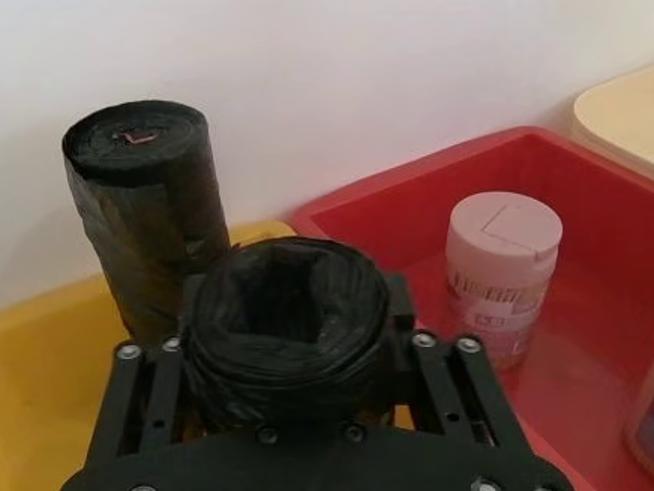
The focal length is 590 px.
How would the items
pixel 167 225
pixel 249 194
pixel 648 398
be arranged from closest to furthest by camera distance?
pixel 167 225 < pixel 648 398 < pixel 249 194

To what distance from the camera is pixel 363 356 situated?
133 millimetres

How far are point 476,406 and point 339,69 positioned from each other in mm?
215

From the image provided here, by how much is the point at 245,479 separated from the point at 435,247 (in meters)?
0.270

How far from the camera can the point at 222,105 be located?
28.4cm

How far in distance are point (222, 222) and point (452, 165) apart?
18.0 cm

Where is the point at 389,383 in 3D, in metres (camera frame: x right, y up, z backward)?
(0.015, -0.033, -0.145)

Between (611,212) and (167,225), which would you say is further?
(611,212)

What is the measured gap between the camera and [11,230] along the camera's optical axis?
0.813 feet

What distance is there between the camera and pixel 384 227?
33.4 cm

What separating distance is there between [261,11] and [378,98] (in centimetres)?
8.9

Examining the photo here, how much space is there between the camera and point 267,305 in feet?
0.486

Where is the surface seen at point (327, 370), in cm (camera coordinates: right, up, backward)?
(0.0, -2.7, -12.7)

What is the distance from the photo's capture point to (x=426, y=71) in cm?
33.9

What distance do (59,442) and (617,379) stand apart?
27.0 centimetres

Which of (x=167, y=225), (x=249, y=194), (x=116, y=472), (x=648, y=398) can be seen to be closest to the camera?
(x=116, y=472)

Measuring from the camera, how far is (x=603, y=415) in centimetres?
28.5

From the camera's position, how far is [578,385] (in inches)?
11.69

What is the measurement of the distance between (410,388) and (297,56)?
199 mm

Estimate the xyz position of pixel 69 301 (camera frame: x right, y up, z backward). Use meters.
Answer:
(-0.117, -0.025, -0.261)

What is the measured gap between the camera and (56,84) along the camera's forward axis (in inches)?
9.32

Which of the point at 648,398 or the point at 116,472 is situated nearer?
the point at 116,472

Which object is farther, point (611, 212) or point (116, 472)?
point (611, 212)
